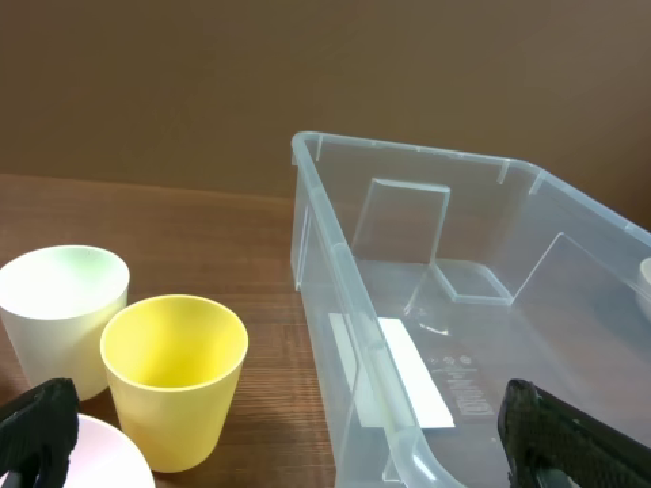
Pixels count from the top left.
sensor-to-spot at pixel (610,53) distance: 63 cm
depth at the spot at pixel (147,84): 52 cm
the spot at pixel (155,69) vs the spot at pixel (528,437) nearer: the spot at pixel (528,437)
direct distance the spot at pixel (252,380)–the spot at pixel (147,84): 39 cm
